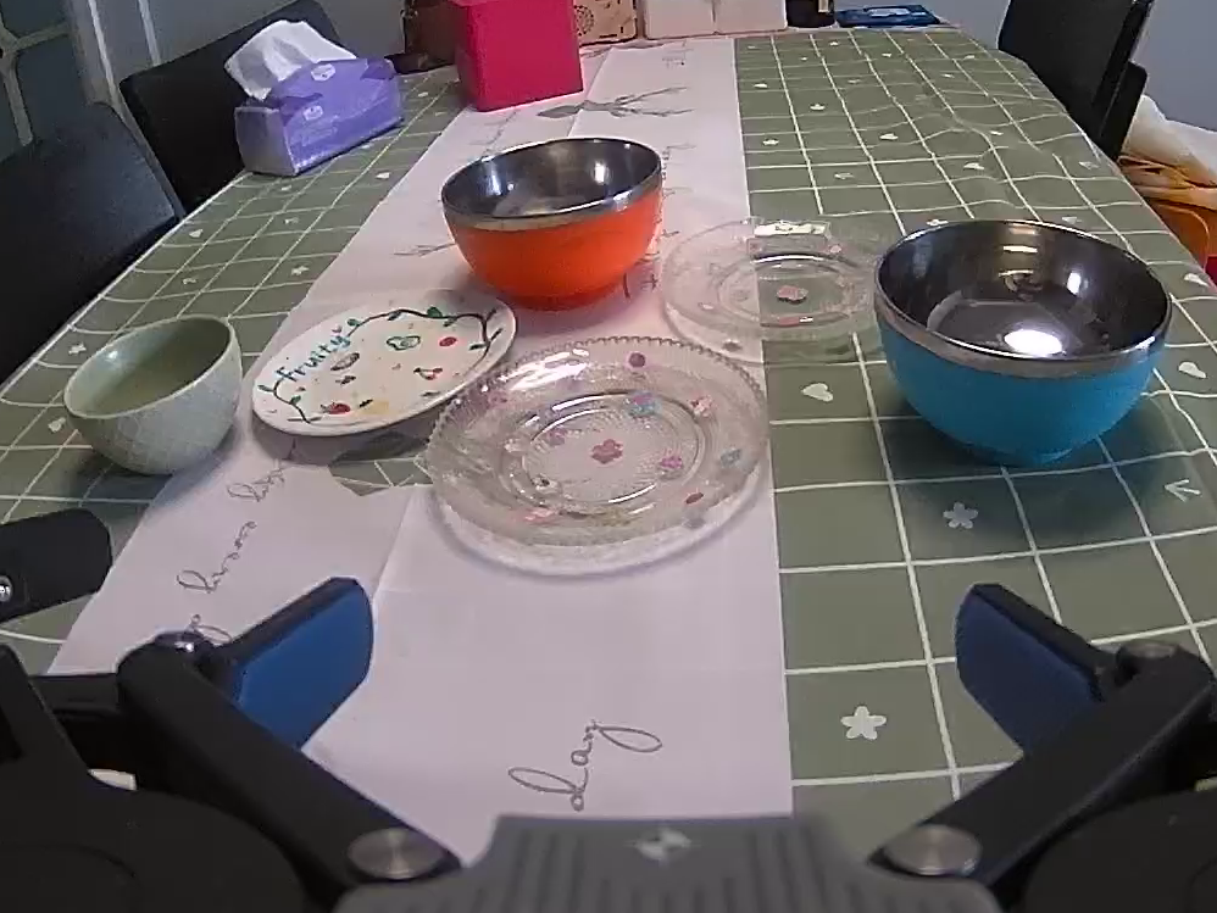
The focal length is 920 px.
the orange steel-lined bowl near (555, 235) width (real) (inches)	4.6
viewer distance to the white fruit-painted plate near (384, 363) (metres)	0.481
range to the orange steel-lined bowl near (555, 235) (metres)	0.482
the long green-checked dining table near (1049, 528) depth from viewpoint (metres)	0.336
